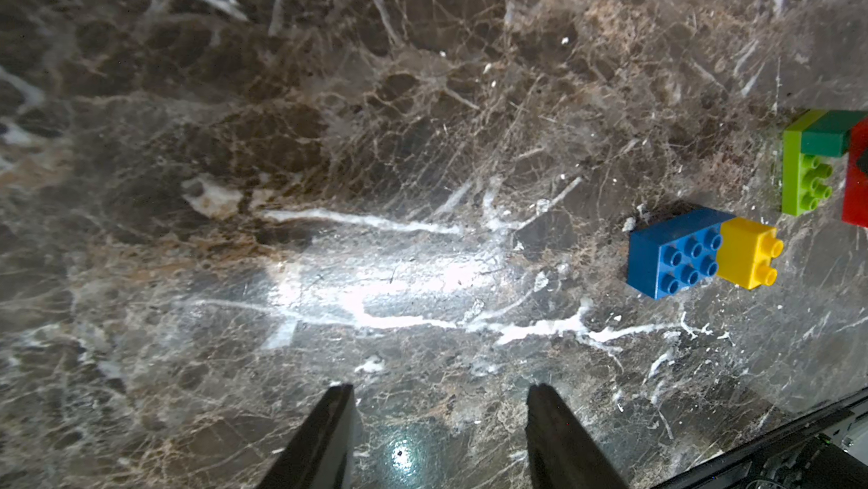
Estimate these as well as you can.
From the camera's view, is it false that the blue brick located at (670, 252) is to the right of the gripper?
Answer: no
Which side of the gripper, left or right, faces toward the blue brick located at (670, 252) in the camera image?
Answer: right
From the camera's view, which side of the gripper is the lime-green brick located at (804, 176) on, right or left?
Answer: right
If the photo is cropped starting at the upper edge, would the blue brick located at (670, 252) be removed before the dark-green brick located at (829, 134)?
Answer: no
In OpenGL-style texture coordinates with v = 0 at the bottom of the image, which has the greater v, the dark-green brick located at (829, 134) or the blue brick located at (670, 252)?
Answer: the dark-green brick
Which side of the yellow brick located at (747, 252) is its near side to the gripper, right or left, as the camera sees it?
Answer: left
